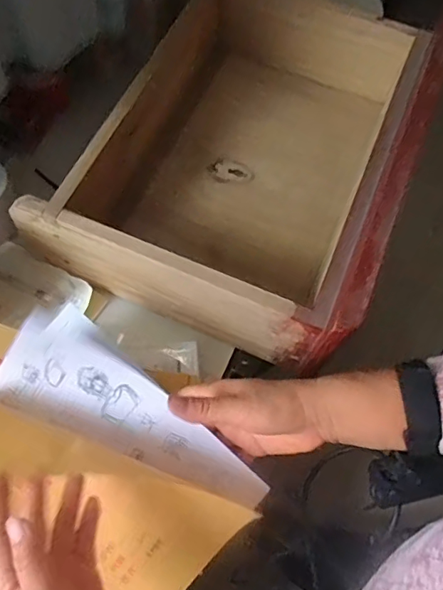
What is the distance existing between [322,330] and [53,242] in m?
0.288

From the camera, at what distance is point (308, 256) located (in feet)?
2.051

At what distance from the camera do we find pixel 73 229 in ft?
1.577

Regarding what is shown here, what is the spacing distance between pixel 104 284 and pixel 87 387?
0.148 meters

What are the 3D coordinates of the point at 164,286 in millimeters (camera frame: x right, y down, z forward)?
(-58, -9, 506)

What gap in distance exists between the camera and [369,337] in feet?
2.197

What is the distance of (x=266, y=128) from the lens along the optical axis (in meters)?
0.711

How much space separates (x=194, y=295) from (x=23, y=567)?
0.272 meters

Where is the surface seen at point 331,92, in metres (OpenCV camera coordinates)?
(0.151, -0.284, 0.732)

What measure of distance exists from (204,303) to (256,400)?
0.138 m

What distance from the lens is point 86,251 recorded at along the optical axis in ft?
1.682

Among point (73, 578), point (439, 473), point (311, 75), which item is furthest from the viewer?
point (311, 75)

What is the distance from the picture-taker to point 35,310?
562 millimetres

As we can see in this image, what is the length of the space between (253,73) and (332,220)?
238 mm

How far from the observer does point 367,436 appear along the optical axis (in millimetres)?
392

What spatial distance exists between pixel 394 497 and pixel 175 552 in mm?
183

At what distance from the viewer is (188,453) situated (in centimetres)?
43.7

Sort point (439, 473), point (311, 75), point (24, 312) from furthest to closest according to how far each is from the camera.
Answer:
1. point (311, 75)
2. point (24, 312)
3. point (439, 473)

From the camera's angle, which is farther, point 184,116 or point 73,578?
point 184,116

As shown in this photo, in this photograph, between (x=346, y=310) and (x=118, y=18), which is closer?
(x=346, y=310)

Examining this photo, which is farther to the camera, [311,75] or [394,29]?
[311,75]

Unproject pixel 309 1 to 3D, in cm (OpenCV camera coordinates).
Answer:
(10.9, -37.2, 65.9)

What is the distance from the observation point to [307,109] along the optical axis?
729 millimetres
